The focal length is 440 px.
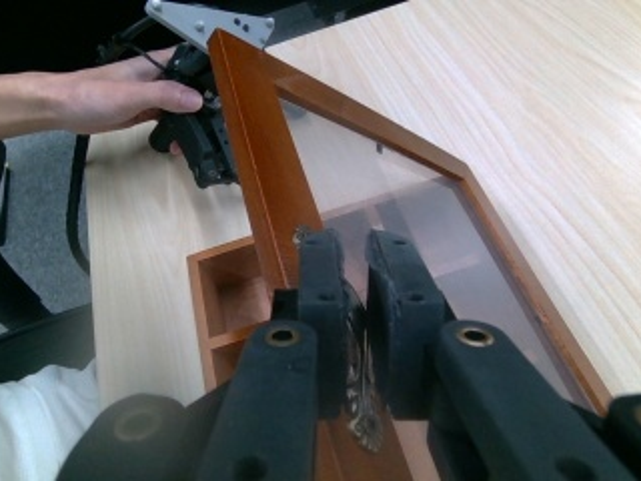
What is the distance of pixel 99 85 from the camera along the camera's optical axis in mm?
316

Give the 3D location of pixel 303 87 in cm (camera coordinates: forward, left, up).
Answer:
(23.1, 0.9, 8.2)

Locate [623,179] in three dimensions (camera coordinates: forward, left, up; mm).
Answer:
(344, -239, 48)

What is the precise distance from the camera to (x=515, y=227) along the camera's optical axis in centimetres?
33.4

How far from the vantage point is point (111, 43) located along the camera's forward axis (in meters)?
0.33

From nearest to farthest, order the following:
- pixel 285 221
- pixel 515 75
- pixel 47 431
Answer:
1. pixel 285 221
2. pixel 47 431
3. pixel 515 75

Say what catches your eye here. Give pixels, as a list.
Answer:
- metal clasp (361, 351)

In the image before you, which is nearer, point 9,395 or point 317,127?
point 317,127

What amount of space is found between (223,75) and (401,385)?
15.8 cm

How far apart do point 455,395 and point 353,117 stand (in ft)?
0.69

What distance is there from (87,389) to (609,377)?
1.347 ft

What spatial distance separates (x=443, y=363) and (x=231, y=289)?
10.75 inches

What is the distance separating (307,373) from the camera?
0.06 meters

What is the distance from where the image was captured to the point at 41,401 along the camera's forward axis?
0.38 metres

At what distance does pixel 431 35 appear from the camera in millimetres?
458

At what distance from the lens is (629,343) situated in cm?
28.4

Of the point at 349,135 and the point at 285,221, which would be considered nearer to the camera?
the point at 285,221

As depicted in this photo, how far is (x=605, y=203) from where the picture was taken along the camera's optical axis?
0.34 m
